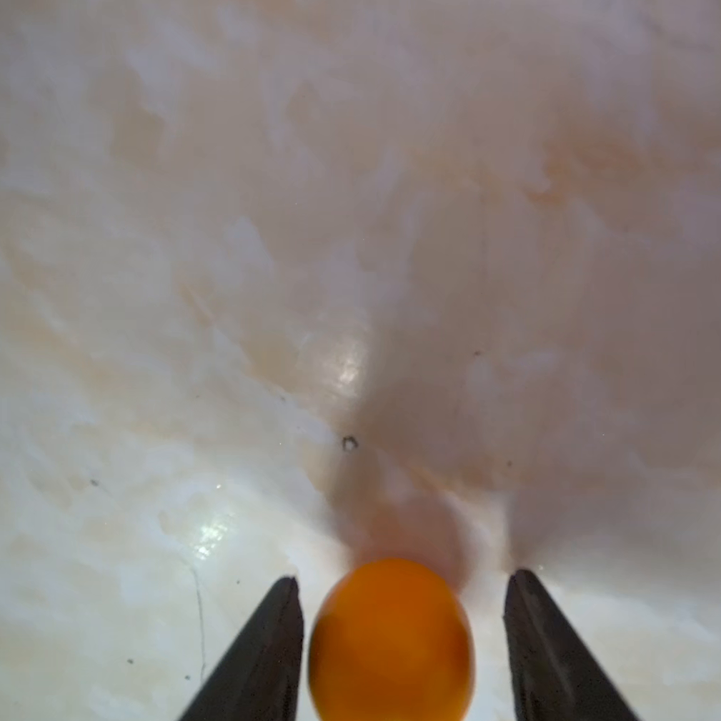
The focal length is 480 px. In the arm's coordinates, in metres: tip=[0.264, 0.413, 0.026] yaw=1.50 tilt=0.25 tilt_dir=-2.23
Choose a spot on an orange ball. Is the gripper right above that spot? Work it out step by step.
Orange ball: at (389, 663)
Going straight down, the gripper lands at: (399, 601)
Gap right in the picture ~ 0.001 m
Gap up in the picture ~ -0.001 m
Picture right, in the arm's axes = (cos(yaw), sin(yaw)) = (cos(1.50), sin(1.50)) = (0.071, 0.997)
Picture up, in the arm's axes = (-sin(yaw), cos(yaw)) = (-0.997, 0.071)
Move = gap right * picture right + gap up * picture up = 0.001 * (0.071, 0.997) + (-0.001) * (-0.997, 0.071) = (0.001, 0.001) m
New position = tip + move = (0.264, 0.413) + (0.001, 0.001) = (0.265, 0.414) m
Distance to move = sqrt(0.001**2 + 0.001**2) = 0.001 m
Lined up (within 0.02 m)? 0.001 < 0.02, so yes
